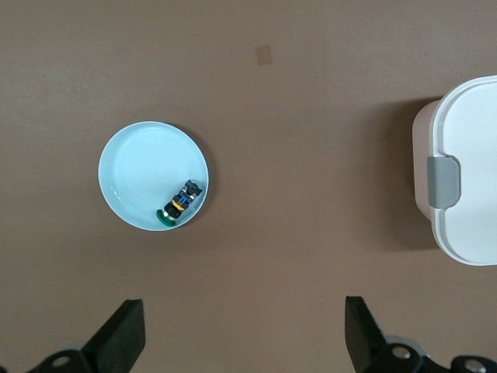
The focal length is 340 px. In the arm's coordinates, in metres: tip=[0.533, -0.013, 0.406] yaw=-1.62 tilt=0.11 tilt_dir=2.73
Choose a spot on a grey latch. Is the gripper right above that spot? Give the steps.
Grey latch: pixel (443, 168)
Going straight down, the gripper lands at: (271, 165)
Gap right in the image ≈ 0.213 m
Gap up in the image ≈ 0.018 m
Image right, in the arm's axes = (cos(yaw), sin(yaw)) = (cos(-1.62), sin(-1.62)) = (-0.049, -0.999)
Image up, in the arm's axes = (-sin(yaw), cos(yaw)) = (0.999, -0.049)
Move = gap right × image right + gap up × image up = 0.213 × (-0.049, -0.999) + 0.018 × (0.999, -0.049) = (0.008, -0.214) m
Target = tip + move = (0.533, -0.013) + (0.008, -0.214) = (0.541, -0.227) m
Distance to move = √(0.008² + (-0.214)²) = 0.214 m
Lined up (within 0.02 m)? 0.214 ≥ 0.02, so no
